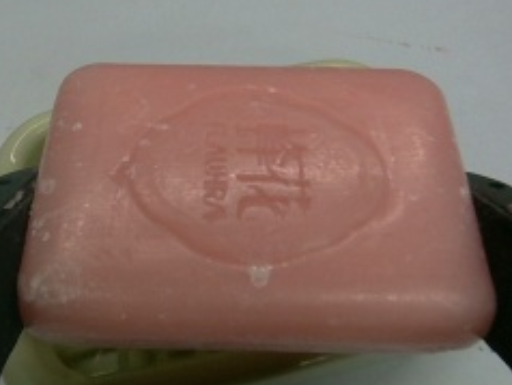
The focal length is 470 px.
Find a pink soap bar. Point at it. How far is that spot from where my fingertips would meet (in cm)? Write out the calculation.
Where the fingertips would meet: at (236, 192), depth ~ 11.2 cm
Pink soap bar: at (252, 222), depth ~ 7.2 cm
Forward = object depth - fingertip depth = 7.2 - 11.2 = -4.0 cm
Right of the fingertips ~ -0.1 cm
Down from the fingertips ~ 0.2 cm
Distance = sqrt(forward**2 + right**2 + down**2) = sqrt((-4.0)**2 + (-0.1)**2 + 0.2**2) = 4.0 cm
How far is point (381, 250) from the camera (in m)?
0.071
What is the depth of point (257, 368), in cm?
9.8
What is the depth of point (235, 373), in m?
0.097
